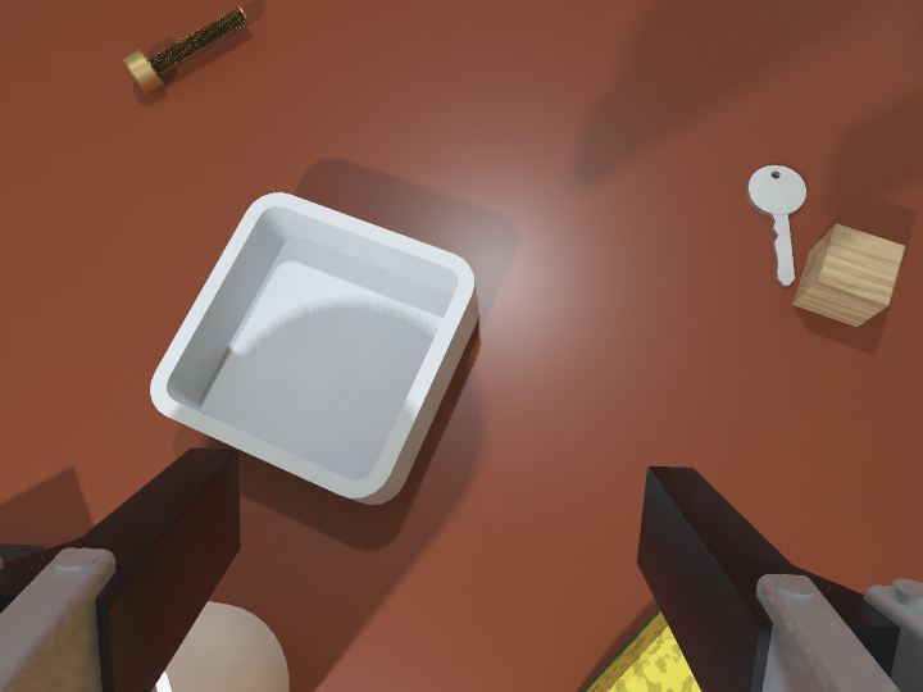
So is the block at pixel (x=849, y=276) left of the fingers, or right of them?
Pretty sure it's right.

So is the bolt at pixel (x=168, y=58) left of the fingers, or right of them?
Pretty sure it's left.

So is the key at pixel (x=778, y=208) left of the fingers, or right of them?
Pretty sure it's right.

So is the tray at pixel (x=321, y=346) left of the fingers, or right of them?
Pretty sure it's left.

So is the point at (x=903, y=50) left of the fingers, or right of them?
Pretty sure it's right.

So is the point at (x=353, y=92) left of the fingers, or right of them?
Pretty sure it's left.

